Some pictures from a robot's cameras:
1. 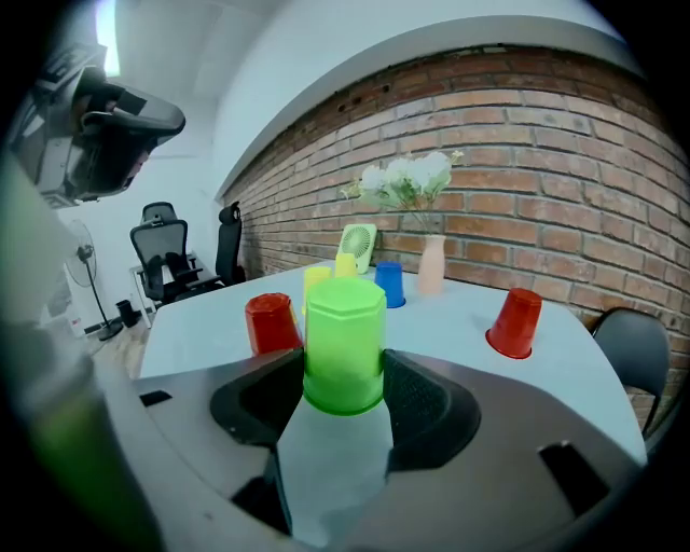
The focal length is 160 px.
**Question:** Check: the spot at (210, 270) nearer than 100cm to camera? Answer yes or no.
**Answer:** No

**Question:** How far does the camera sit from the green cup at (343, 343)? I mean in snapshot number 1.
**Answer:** About 7.8cm

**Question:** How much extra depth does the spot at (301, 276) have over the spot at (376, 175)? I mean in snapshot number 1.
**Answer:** About 22.0cm

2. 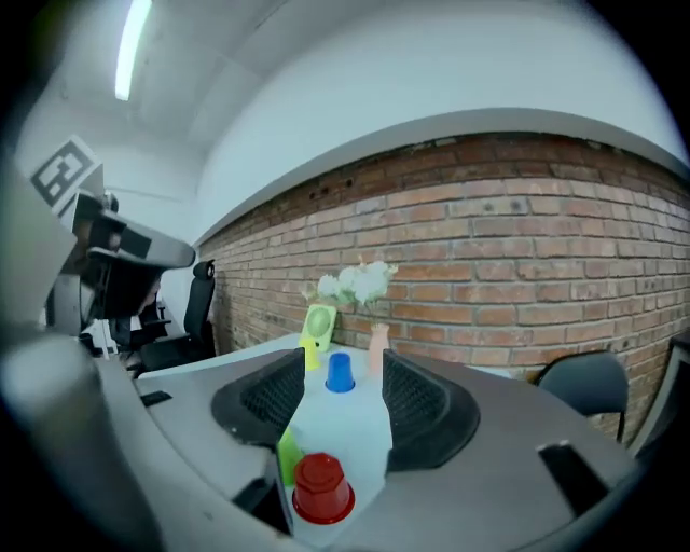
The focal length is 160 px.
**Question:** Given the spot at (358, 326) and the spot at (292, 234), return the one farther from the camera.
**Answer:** The spot at (292, 234)

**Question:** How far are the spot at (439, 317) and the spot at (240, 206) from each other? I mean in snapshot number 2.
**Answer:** About 112.6cm

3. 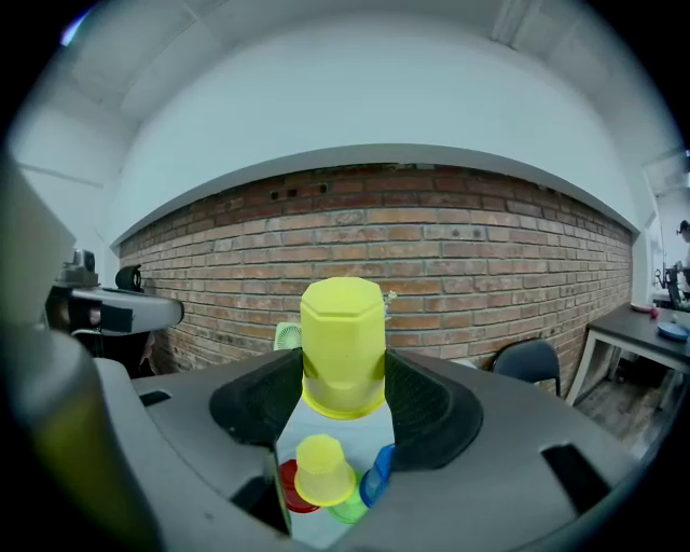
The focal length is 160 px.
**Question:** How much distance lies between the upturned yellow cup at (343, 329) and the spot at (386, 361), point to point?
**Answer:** About 3.6cm

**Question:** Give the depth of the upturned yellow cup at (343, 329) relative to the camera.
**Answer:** About 8.2cm

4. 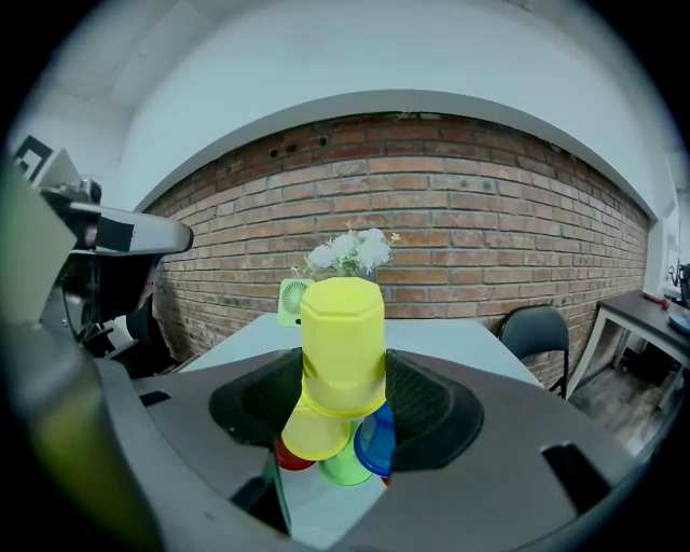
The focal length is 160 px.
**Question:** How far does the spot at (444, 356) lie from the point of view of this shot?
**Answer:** About 32.8cm

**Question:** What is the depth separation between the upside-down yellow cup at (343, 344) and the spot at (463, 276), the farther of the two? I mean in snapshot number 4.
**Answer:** About 37.5cm

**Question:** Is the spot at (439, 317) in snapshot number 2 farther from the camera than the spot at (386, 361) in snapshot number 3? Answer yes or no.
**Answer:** Yes

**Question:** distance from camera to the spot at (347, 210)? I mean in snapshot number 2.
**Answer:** About 59.0cm

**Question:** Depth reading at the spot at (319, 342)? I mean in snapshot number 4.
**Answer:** About 8.5cm

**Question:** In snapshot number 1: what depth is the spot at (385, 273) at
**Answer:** About 28.6cm

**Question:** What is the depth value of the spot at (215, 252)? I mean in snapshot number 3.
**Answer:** About 61.4cm

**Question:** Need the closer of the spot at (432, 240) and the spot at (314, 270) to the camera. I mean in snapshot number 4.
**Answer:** The spot at (314, 270)

